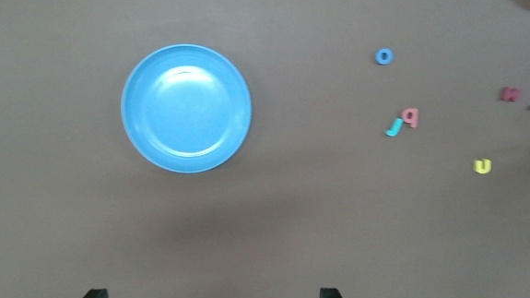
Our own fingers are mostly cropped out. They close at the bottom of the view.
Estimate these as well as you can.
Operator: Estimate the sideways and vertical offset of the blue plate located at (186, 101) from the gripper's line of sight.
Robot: Left 7.1cm, up 12.0cm.
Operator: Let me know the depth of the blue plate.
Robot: 56.5cm.
